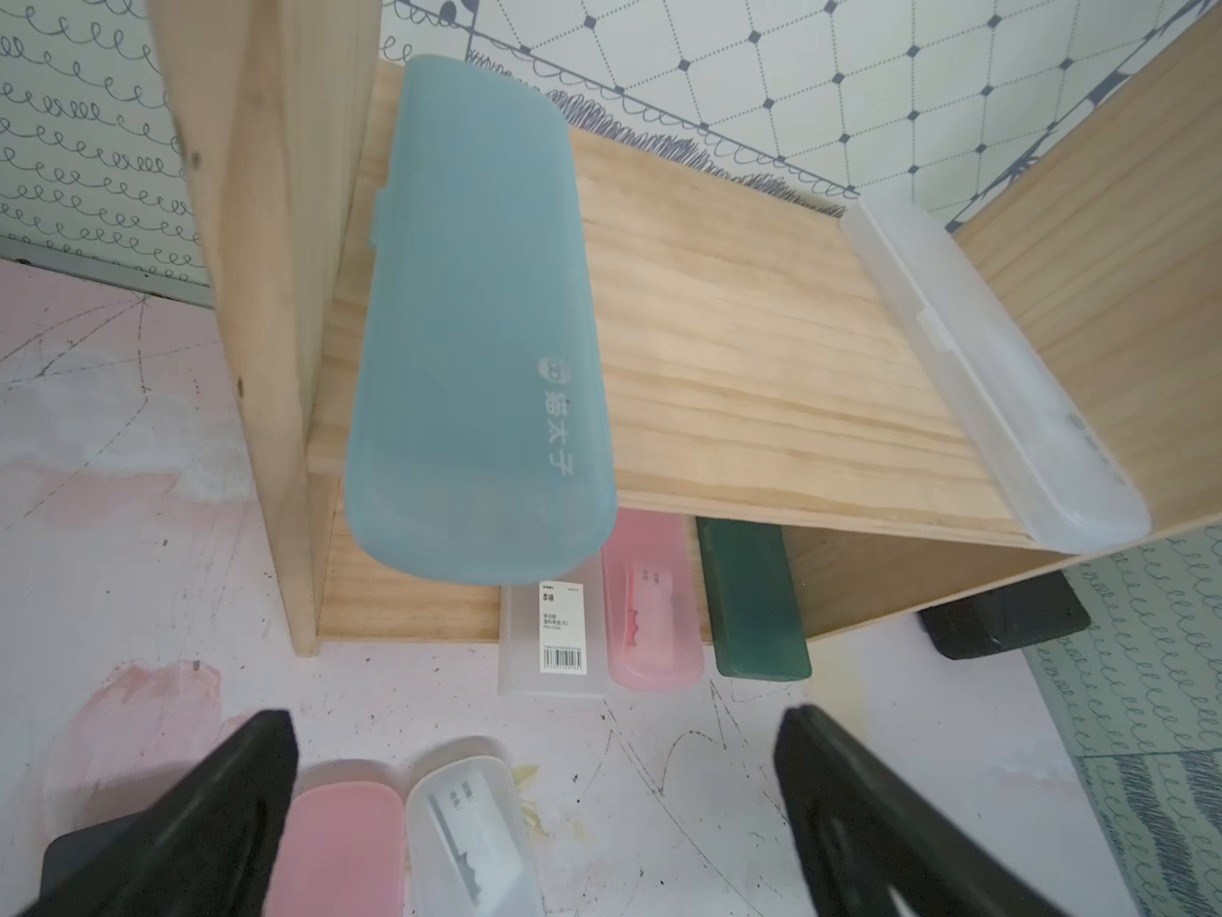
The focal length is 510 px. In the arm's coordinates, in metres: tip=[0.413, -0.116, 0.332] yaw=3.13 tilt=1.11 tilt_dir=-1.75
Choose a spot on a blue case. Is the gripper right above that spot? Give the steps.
Blue case: at (478, 316)
Spot straight below the gripper: (389, 808)
Offset right in the image ≈ -0.016 m (measured in the arm's xy plane; from this camera angle, the point appears right of the landing spot)
Offset up in the image ≈ 0.108 m
Image right, in the arm's axes = (cos(yaw), sin(yaw)) = (cos(3.13), sin(3.13)) = (-1.000, 0.012)
Image up, in the arm's axes = (-sin(yaw), cos(yaw)) = (-0.012, -1.000)
Move = offset right × image right + offset up × image up = -0.016 × (-1.000, 0.012) + 0.108 × (-0.012, -1.000) = (0.015, -0.108) m
Goal = tip + move = (0.413, -0.116) + (0.015, -0.108) = (0.428, -0.224) m
Length of the move = √(0.015² + (-0.108)²) = 0.109 m
Lined up (within 0.02 m)? 0.109 ≥ 0.02, so no
